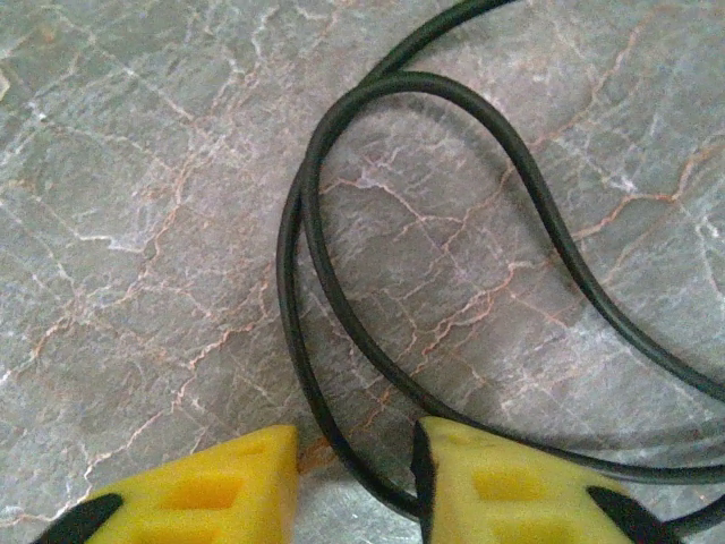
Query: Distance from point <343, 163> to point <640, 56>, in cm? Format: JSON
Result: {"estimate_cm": 5.7}
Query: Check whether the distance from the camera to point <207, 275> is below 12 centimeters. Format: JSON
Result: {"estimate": true}
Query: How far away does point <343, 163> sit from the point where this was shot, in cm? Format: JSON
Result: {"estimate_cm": 8.3}
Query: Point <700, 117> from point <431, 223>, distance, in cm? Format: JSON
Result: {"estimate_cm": 5.3}
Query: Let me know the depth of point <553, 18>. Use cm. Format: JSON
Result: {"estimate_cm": 7.9}
